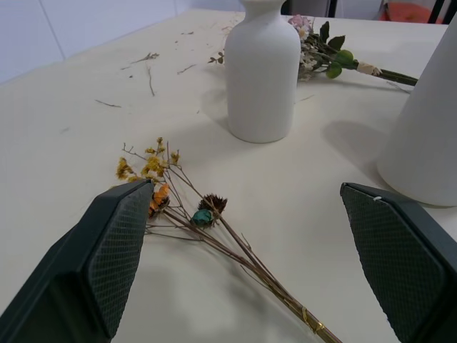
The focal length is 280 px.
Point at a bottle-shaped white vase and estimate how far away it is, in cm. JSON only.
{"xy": [262, 46], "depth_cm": 25.8}
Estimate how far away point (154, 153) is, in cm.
32.9
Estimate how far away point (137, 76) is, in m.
0.526
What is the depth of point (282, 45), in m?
0.259
